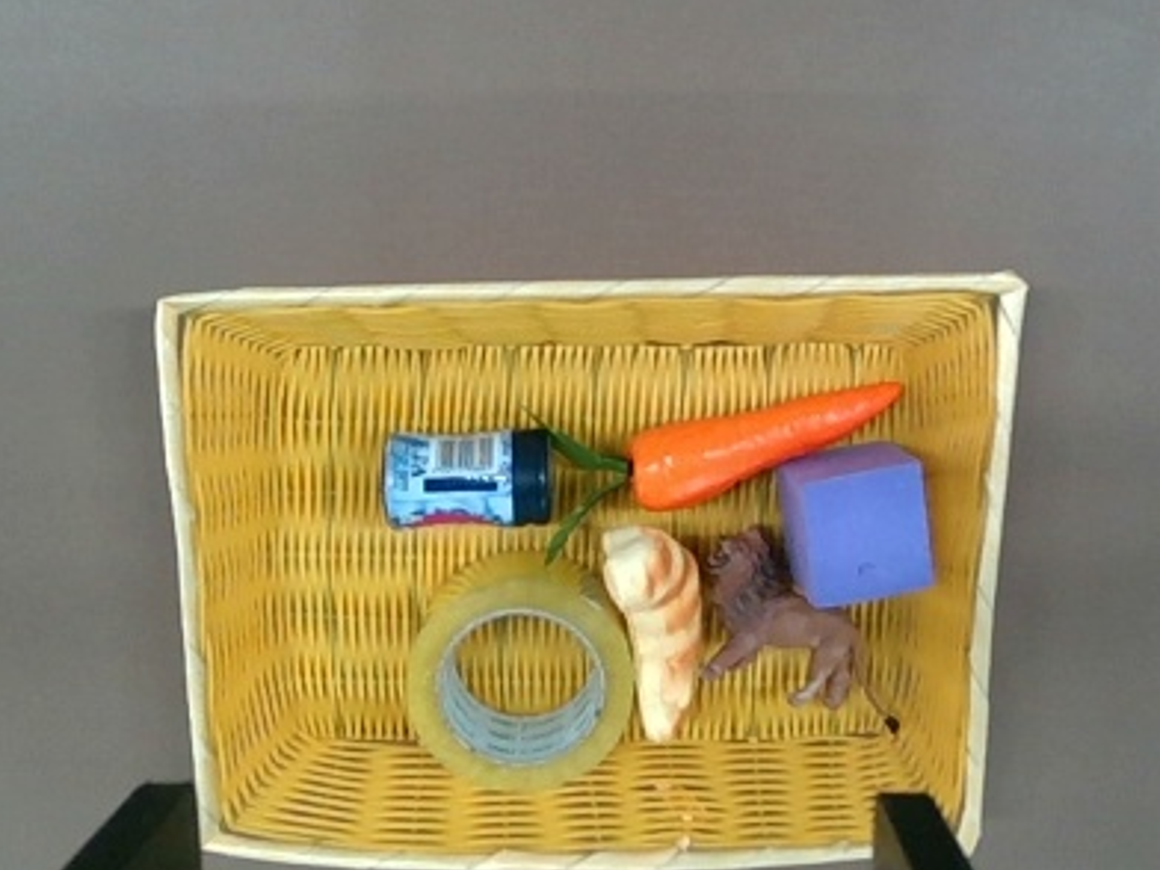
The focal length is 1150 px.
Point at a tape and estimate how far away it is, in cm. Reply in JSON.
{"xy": [501, 750], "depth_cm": 57.3}
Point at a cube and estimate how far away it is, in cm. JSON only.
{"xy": [856, 513], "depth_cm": 53.5}
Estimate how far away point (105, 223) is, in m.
0.557
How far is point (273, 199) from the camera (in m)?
0.557
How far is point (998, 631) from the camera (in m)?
0.608
